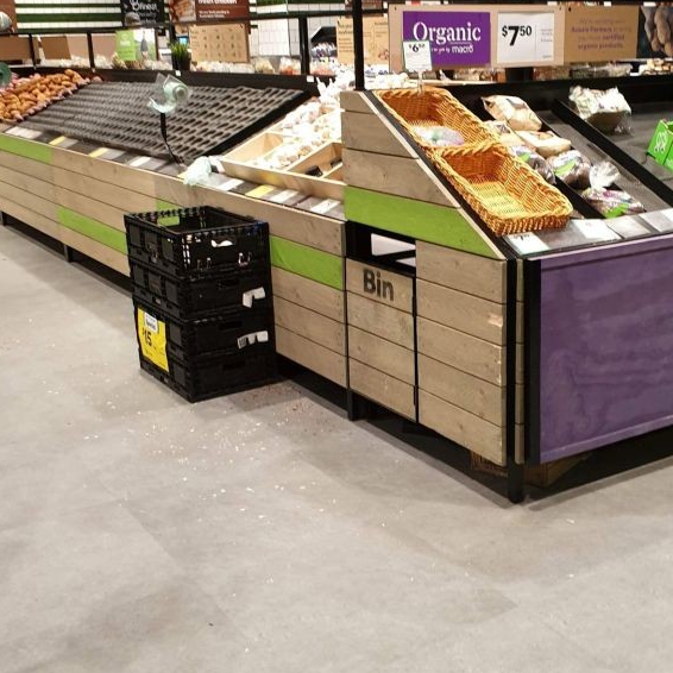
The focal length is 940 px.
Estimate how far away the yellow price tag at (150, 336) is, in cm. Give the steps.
Edge pixels: (139, 307), (166, 373)
Physical span: about 33.1 cm
Span in pixels = sqrt((166 - 139)^2 + (373 - 307)^2) = 71 px
Depth = focal length * physical span / span in pixels = 940 * 33.1 / 71 = 438.2 cm
